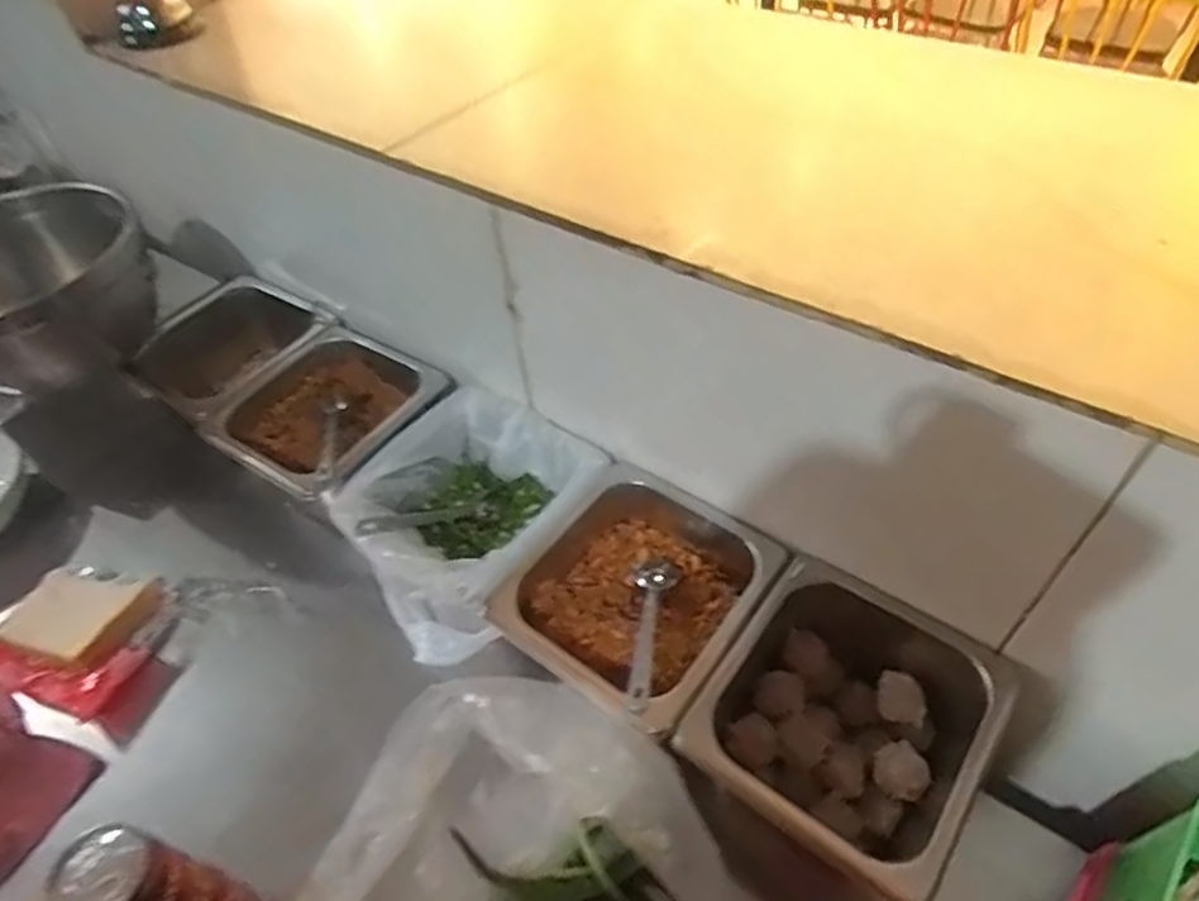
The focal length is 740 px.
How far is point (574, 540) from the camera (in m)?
0.522
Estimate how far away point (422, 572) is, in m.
0.575
